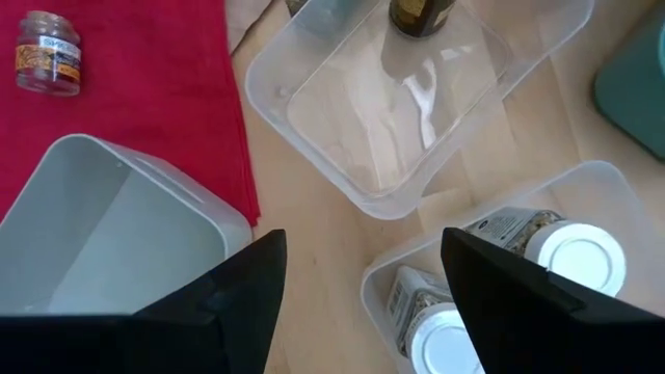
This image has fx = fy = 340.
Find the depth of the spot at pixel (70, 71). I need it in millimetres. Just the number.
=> 277
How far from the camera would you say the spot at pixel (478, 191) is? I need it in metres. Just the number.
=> 0.281
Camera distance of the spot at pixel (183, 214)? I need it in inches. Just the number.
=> 11.4
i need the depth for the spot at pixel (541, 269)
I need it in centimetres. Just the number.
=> 7.5
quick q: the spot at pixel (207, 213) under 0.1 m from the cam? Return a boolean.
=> false
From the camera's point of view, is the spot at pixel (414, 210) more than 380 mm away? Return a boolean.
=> false
